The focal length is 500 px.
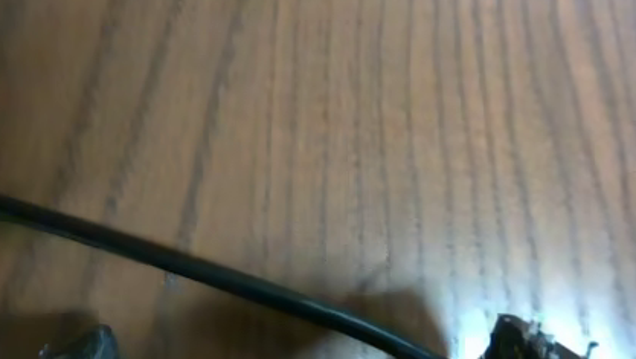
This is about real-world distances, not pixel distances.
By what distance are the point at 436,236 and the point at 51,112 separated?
0.09m

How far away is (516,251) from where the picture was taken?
0.373 ft

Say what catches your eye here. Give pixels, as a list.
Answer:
- thin black cable [188,272]

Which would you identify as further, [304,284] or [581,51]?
[581,51]

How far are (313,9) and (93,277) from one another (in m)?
0.08

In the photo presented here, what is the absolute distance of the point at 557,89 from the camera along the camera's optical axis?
124mm

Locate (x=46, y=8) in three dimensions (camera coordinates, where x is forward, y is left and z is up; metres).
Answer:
(0.107, 0.060, 0.038)

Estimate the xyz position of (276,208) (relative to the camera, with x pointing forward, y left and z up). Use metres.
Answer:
(0.106, 0.009, -0.006)

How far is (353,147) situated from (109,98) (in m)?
0.05

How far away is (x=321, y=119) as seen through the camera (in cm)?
11.2

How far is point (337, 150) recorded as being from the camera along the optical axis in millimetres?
111

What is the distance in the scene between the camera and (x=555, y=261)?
0.12 meters

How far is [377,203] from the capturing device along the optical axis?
11.0 cm

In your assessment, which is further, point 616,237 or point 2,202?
point 616,237

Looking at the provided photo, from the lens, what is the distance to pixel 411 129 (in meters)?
0.12

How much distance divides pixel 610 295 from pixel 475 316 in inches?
1.31

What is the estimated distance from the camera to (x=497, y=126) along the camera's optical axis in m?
0.12
